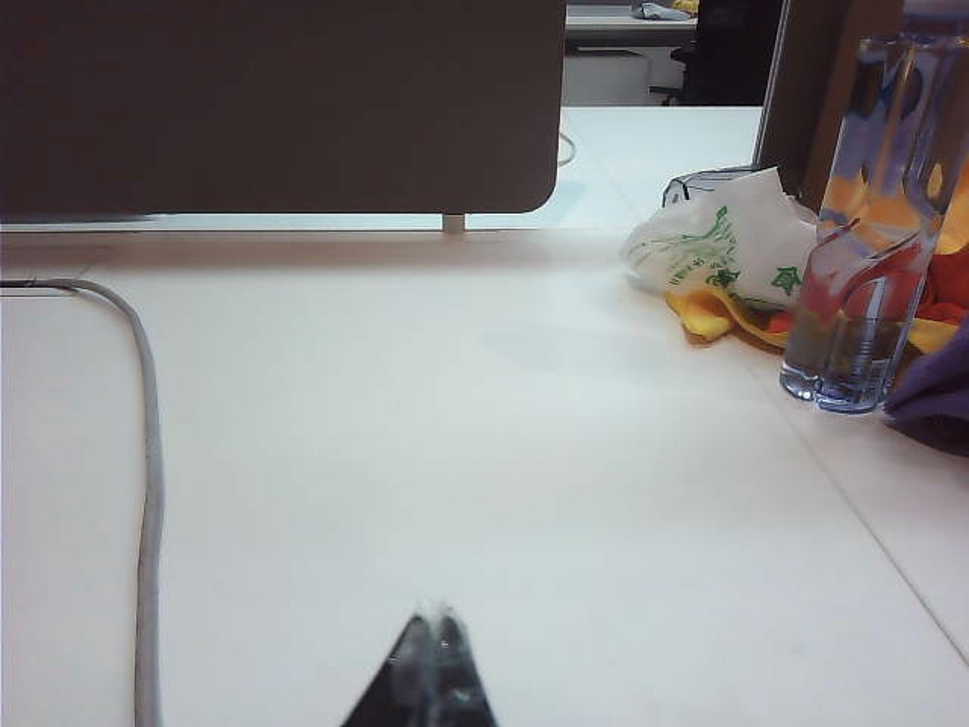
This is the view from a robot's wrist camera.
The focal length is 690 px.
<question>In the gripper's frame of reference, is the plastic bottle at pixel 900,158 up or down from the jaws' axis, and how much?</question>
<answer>Up by 3.6 cm.</answer>
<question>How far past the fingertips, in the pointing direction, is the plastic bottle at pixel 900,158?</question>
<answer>26.9 cm.</answer>
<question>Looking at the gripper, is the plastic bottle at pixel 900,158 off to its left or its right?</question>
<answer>Right.</answer>
